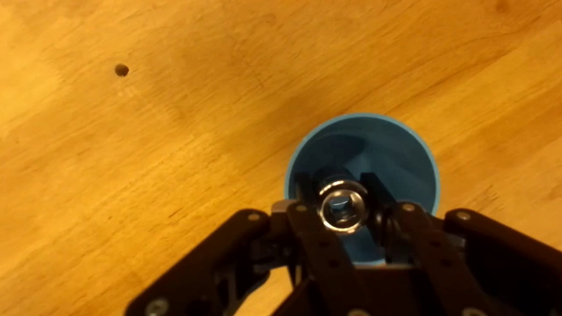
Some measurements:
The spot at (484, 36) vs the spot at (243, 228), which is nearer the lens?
the spot at (243, 228)

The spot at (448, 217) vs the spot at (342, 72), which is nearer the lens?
the spot at (448, 217)

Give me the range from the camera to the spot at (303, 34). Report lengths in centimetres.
23.8 centimeters

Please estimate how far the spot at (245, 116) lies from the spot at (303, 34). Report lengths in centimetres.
7.4 centimeters

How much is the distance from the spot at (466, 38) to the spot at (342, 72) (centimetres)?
9.7 centimeters

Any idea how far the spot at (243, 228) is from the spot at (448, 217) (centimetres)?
7.8 centimeters

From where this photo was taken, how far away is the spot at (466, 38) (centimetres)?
24.1 centimeters

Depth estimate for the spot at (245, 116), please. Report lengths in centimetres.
24.0 centimeters

